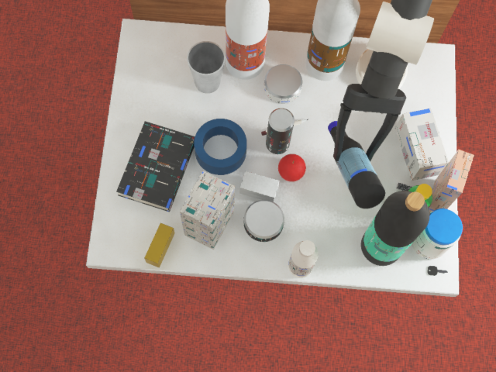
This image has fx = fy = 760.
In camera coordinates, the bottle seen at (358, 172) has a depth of 4.7 ft.
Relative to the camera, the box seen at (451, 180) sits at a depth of 4.8 ft.
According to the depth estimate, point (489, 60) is 8.6 ft from the camera.
